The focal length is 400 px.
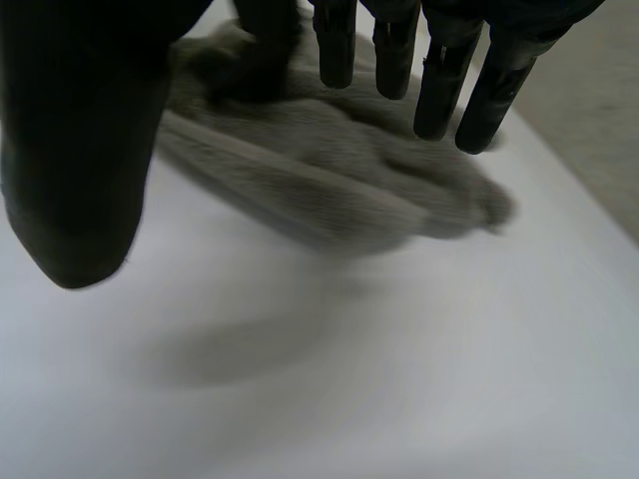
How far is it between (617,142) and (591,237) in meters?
0.189

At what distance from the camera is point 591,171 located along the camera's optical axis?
62.8 cm

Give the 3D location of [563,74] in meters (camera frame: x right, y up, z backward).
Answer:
(0.431, 0.282, -0.678)

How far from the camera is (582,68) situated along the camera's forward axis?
2.137 ft

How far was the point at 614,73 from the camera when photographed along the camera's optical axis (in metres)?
0.610

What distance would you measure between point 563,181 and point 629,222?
0.107 meters

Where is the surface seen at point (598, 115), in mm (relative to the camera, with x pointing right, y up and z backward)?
(454, 195, -626)

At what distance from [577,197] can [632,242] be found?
9.8 centimetres

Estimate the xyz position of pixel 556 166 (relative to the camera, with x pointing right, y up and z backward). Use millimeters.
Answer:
(399, 116, -647)

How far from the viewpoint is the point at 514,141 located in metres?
0.655

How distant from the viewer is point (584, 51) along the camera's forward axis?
65.0 centimetres

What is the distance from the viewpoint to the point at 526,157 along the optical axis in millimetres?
627

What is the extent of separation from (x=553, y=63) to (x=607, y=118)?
0.491ft

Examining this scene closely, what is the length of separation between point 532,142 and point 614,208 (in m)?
0.167

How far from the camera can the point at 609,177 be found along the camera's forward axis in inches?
23.91

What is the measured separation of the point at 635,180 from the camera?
578 millimetres

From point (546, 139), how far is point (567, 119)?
0.044 m

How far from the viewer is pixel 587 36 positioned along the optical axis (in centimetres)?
64.9
